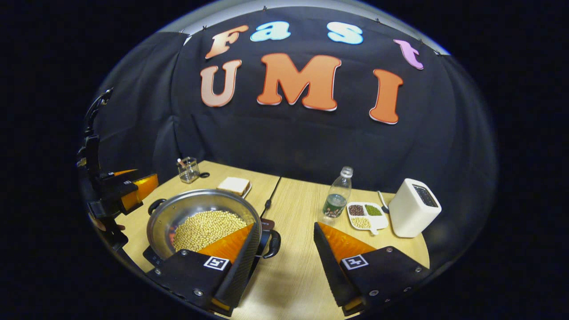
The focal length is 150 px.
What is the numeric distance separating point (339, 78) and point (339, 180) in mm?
498

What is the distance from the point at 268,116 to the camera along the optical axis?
0.618 meters

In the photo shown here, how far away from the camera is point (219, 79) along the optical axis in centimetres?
55.8

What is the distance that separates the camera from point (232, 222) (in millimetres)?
268

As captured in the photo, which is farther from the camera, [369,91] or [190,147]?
[190,147]

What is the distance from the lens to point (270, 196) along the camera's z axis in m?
0.504

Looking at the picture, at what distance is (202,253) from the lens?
2.77 inches

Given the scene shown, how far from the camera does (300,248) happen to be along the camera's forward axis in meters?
0.307

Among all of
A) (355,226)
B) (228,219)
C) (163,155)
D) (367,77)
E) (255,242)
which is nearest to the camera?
(255,242)

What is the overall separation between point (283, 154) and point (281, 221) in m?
0.387

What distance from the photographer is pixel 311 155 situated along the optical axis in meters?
0.672

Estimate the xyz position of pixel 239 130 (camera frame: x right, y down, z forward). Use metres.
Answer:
(-0.235, -0.188, 0.676)

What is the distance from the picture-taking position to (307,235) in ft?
1.158

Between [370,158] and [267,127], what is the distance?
0.529 m

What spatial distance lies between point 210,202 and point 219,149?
1.773 feet

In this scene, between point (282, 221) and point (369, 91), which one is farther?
point (369, 91)

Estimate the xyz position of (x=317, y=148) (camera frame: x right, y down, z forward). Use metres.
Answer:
(0.149, -0.080, 0.650)

